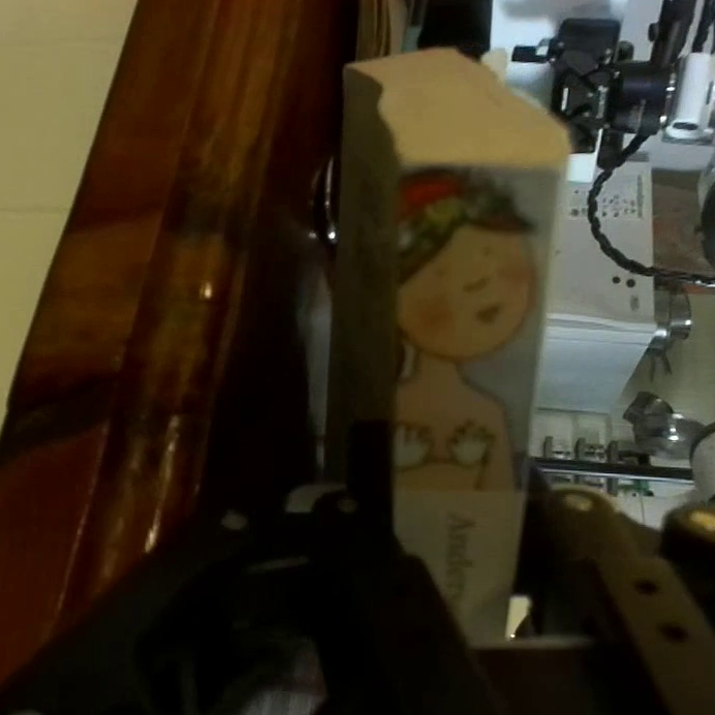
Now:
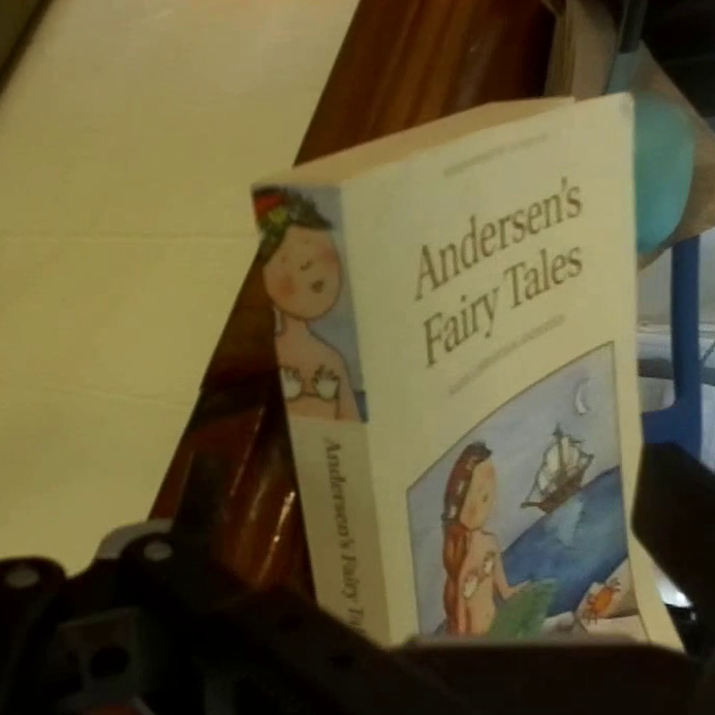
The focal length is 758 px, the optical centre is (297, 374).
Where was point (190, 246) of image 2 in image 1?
out of view
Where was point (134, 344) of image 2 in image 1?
out of view
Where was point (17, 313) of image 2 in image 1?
out of view
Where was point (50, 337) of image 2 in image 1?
out of view
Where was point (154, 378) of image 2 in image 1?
out of view
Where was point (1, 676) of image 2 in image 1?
on the gripper
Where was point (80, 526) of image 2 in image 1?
out of view
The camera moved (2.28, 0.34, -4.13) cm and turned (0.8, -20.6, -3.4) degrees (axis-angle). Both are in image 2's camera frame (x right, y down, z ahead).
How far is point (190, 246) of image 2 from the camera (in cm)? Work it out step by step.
Match in image 1: out of view, so can't triangulate
Estimated depth ≈ 35.5 cm
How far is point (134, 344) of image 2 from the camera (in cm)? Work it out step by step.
Match in image 1: out of view, so can't triangulate
Estimated depth ≈ 34.3 cm
